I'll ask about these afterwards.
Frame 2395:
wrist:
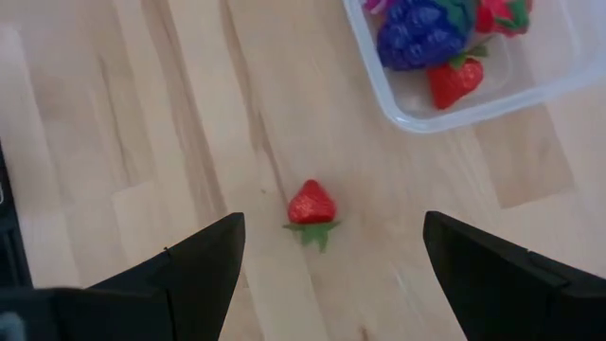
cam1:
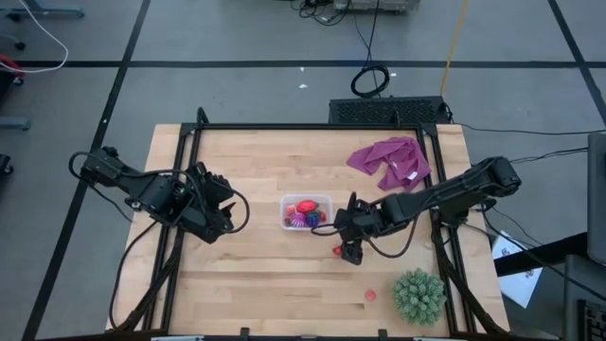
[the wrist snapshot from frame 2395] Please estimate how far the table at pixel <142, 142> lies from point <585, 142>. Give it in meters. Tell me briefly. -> My estimate is 0.317 m.
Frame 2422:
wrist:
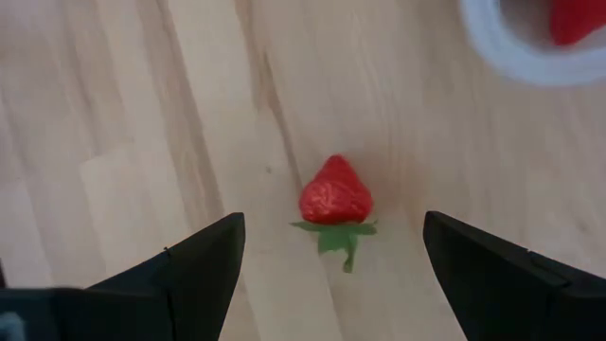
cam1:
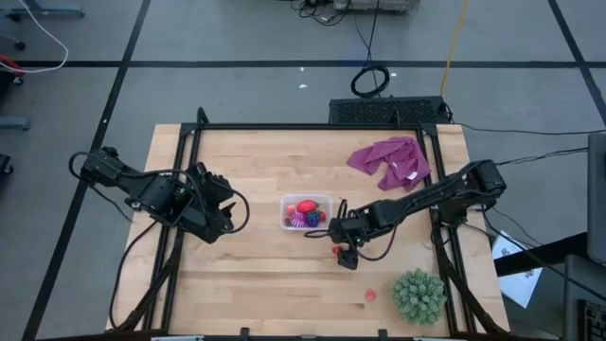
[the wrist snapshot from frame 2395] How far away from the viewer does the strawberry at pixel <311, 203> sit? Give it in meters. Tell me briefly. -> 0.195 m.
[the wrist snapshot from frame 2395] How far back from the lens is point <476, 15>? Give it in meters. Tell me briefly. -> Its depth is about 0.178 m.
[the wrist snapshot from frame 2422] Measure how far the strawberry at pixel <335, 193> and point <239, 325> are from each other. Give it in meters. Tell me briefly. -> My estimate is 0.104 m.
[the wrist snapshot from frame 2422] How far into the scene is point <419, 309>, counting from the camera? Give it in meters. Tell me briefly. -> Roughly 0.148 m.
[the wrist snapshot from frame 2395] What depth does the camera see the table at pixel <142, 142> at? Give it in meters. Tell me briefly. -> 0.245 m from the camera.
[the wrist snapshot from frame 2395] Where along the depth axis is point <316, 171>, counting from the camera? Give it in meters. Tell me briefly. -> Close to 0.223 m.
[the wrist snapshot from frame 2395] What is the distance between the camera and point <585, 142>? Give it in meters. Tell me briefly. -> Around 0.197 m.
